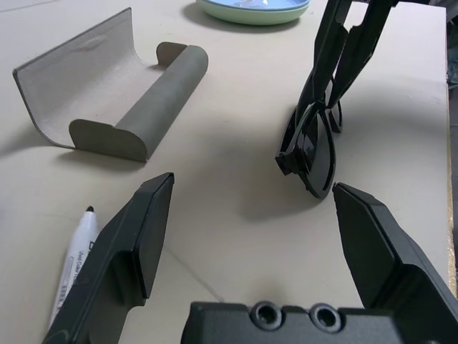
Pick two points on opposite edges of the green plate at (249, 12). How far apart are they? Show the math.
Physical size ≈ 14.8 cm
Edges: (207, 12), (303, 12)
Size in the image = 303 − 207 = 96 px
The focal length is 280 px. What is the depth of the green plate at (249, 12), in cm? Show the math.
Distance = focal length × physical size / size in the image = 280 × 14.8 / 96 = 43.2 cm
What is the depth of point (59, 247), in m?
0.151
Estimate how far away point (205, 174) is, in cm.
19.8
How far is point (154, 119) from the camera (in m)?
0.207
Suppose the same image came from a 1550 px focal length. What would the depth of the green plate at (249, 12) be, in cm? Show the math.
Distance = focal length × physical size / size in the image = 1550 × 14.8 / 96 = 239.0 cm
